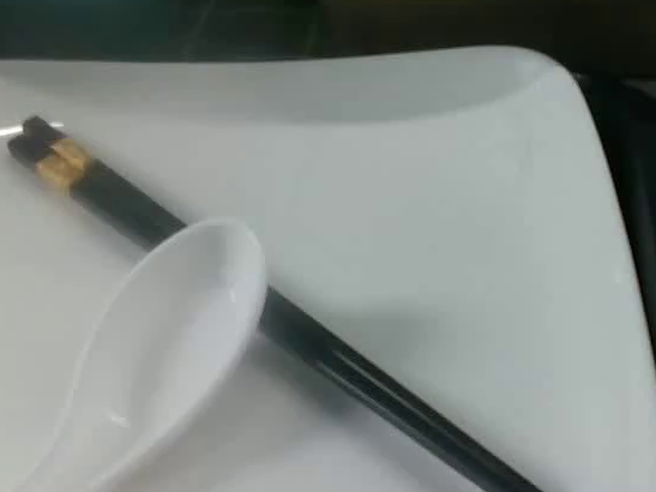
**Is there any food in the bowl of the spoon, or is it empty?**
The bowl of the spoon is empty.

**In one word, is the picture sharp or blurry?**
Blurry

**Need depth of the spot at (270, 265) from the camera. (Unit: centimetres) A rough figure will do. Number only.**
34

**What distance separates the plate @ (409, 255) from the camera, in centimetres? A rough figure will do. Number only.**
33

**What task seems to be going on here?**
It looks like tableware is being set out or cleared away, though no action is clearly visible.

